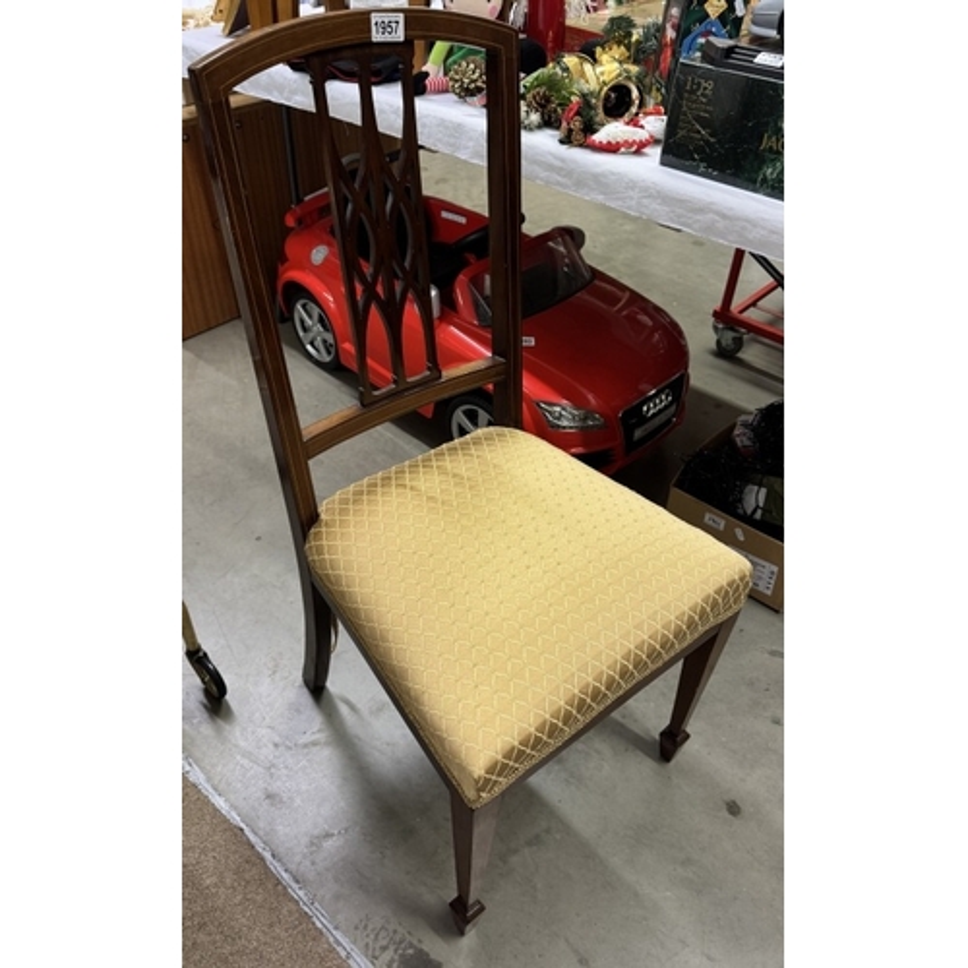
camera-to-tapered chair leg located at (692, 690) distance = 1.5 m.
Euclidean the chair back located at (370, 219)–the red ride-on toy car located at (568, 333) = 0.7 m.
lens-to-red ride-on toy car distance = 1.9 m.
